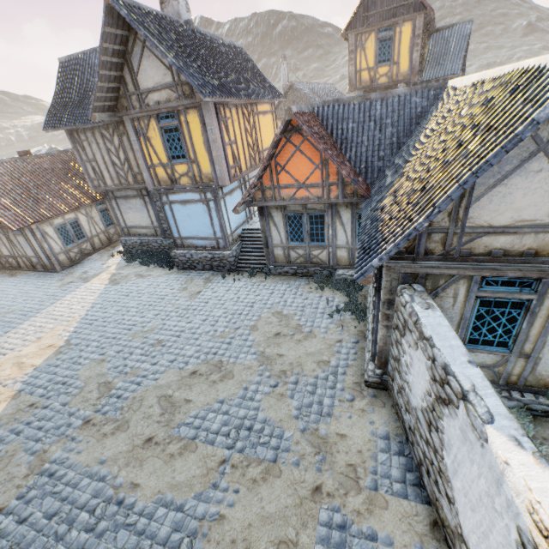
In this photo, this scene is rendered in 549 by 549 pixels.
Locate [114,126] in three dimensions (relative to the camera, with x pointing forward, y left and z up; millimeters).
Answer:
(12484, 7276, 6730)

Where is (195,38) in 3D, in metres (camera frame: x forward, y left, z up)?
(11.50, 3.32, 9.90)

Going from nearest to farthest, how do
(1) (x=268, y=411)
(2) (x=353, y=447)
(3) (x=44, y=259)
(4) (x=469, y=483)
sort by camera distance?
(4) (x=469, y=483), (2) (x=353, y=447), (1) (x=268, y=411), (3) (x=44, y=259)

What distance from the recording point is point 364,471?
213 inches

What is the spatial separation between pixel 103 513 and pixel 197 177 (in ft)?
35.3

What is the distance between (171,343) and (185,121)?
829 centimetres

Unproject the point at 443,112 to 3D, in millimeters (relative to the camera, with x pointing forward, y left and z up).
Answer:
(7281, -4471, 4289)

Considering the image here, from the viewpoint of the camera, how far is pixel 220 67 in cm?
1206

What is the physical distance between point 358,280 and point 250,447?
173 inches

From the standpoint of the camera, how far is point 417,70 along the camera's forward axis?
1627 centimetres

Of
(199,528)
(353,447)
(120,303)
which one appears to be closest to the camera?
(199,528)

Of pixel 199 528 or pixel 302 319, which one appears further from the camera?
pixel 302 319

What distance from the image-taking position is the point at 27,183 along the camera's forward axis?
15641 millimetres

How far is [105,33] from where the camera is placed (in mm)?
8812

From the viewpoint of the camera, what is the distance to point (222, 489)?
17.9ft

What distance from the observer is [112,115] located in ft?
36.1

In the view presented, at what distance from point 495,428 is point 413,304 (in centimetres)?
219

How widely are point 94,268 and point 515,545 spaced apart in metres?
18.6

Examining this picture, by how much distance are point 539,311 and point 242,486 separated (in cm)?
655

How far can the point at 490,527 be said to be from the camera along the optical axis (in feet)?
10.4

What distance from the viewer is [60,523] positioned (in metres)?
5.31

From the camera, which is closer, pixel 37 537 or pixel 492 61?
pixel 37 537

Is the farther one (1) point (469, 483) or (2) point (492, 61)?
(2) point (492, 61)
